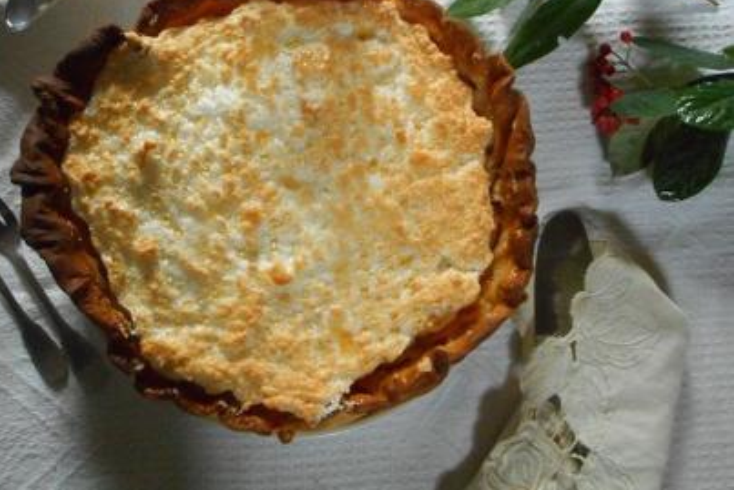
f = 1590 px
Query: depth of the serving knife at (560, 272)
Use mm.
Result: 914 mm.
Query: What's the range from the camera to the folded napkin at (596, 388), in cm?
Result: 89.6 cm.
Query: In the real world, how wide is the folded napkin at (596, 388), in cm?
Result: 8.7 cm.
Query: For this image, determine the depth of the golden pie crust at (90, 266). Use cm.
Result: 83.5 cm.
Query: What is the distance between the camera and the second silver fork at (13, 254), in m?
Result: 0.899 m.
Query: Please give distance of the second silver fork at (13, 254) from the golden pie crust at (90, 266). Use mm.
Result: 83 mm.
